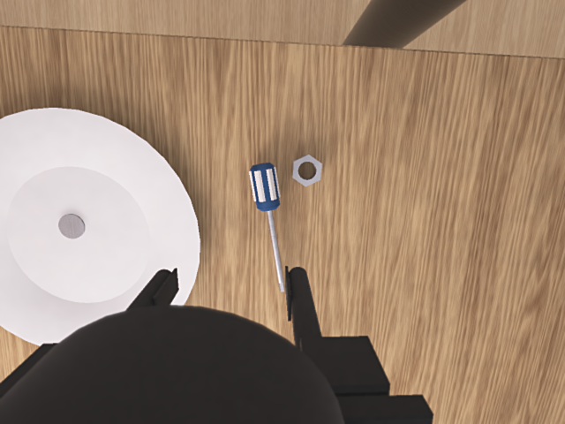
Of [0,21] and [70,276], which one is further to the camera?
[0,21]

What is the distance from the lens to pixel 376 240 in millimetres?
328

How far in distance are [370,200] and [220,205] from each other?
14.7 cm

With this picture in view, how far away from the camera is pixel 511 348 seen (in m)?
0.36

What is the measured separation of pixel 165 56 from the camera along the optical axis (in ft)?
0.95

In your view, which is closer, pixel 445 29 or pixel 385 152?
pixel 385 152

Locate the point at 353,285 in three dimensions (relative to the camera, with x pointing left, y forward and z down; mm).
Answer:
(-74, 338, 76)

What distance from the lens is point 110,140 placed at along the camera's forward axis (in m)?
0.29

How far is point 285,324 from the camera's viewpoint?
1.137 feet

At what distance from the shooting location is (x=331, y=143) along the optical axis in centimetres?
30.7

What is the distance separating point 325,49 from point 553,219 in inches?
10.99

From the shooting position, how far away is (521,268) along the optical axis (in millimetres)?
336

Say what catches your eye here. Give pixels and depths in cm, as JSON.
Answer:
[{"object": "nut", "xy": [315, 175], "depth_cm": 29.9}, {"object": "screwdriver", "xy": [268, 202], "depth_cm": 29.5}, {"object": "coin", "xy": [71, 226], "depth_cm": 31.5}, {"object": "plate", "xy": [112, 209], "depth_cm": 31.4}]

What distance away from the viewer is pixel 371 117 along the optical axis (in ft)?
0.99

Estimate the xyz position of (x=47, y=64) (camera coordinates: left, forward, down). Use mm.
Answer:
(209, 289, -130)

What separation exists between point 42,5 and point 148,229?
3.161 ft

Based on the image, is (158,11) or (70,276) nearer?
(70,276)

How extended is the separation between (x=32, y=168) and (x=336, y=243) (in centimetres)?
29.7
